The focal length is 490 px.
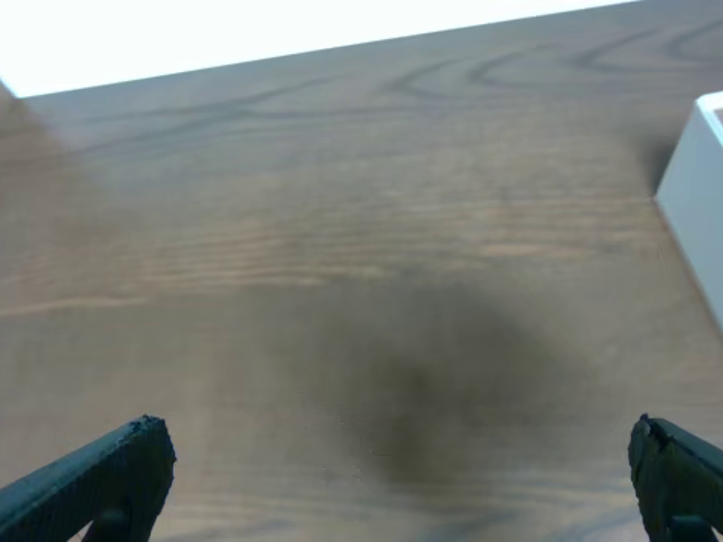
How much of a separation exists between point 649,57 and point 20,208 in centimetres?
68.5

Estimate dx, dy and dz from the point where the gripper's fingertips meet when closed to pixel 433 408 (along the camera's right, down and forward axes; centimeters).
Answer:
(4.4, 6.1, 24.0)

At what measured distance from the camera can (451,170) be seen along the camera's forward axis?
0.452 meters

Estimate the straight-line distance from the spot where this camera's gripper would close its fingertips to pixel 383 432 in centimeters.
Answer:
25.1

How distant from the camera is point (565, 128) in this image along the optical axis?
0.453 m

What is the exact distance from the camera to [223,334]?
404 millimetres

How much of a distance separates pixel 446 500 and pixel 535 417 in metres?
0.079

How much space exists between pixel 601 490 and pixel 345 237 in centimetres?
27.2

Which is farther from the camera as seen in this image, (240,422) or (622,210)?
(622,210)

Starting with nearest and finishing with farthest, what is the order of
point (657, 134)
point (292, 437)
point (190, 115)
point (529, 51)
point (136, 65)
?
point (292, 437), point (657, 134), point (529, 51), point (190, 115), point (136, 65)

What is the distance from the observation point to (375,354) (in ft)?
1.203

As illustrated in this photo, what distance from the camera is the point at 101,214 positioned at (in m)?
0.515

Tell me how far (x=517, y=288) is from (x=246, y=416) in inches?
8.82

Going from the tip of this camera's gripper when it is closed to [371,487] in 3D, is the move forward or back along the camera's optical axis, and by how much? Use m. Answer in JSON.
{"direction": "forward", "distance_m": 0.221}

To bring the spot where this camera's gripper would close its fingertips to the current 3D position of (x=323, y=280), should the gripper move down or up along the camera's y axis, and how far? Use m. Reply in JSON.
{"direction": "up", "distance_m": 0.026}

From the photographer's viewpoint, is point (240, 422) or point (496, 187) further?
point (496, 187)

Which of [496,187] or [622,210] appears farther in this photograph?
[496,187]

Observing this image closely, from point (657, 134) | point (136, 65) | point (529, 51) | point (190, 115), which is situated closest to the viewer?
point (657, 134)

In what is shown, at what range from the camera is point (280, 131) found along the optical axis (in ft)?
1.747

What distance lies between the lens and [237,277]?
0.434 metres

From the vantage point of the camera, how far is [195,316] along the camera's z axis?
0.419 meters

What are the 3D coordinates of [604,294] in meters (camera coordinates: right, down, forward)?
(0.182, 0.017, 0.354)

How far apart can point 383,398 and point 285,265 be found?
0.150 m

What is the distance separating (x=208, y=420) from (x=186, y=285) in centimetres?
13.0

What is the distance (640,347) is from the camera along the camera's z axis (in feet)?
1.074

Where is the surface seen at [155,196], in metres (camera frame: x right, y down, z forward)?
(-0.210, -0.076, 0.515)

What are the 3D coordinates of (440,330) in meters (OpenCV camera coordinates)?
(0.060, 0.045, 0.366)
